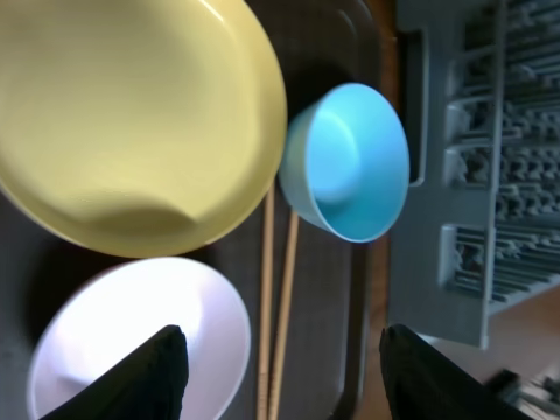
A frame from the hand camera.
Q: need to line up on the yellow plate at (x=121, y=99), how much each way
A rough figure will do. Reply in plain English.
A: The end effector points straight at the yellow plate after shifting 0.10 meters left and 0.03 meters up.
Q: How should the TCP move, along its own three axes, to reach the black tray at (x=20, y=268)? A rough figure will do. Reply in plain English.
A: Measured from the fingertips in the end effector's frame, the black tray at (x=20, y=268) lies 0.14 meters left, 0.05 meters down and 0.10 meters forward.
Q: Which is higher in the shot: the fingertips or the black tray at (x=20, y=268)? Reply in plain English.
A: In the shot, the black tray at (x=20, y=268) appears higher than the fingertips.
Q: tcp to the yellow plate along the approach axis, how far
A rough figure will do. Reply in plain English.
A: In the pointing direction, the distance still to close between the jaws and the yellow plate is 0.17 meters.
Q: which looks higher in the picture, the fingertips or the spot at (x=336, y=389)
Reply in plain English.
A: The fingertips are higher in the picture.
